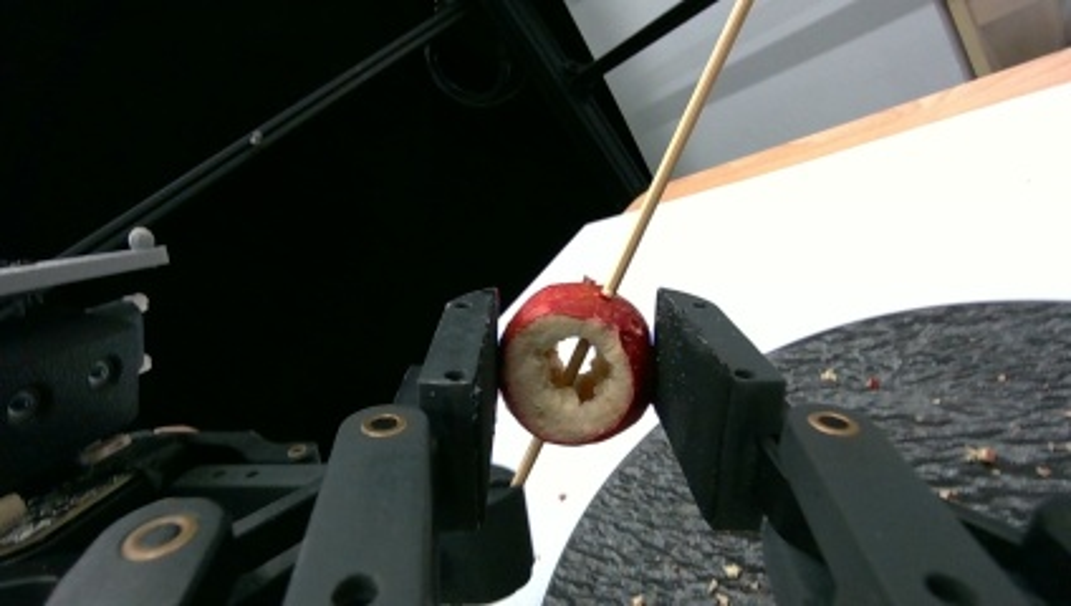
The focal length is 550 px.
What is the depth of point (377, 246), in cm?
124.8
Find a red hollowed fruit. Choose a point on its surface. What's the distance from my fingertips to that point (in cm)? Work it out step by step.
Where the fingertips would meet: pixel (577, 334), depth ~ 11.2 cm
Red hollowed fruit: pixel (577, 412), depth ~ 9.7 cm
Forward = object depth - fingertip depth = 9.7 - 11.2 = -1.5 cm
Right of the fingertips ~ -0.1 cm
Down from the fingertips ~ 1.3 cm
Straight-line distance = sqrt(forward**2 + right**2 + down**2) = sqrt((-1.5)**2 + (-0.1)**2 + 1.3**2) = 2.0 cm
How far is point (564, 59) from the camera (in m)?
1.428
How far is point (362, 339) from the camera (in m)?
1.215
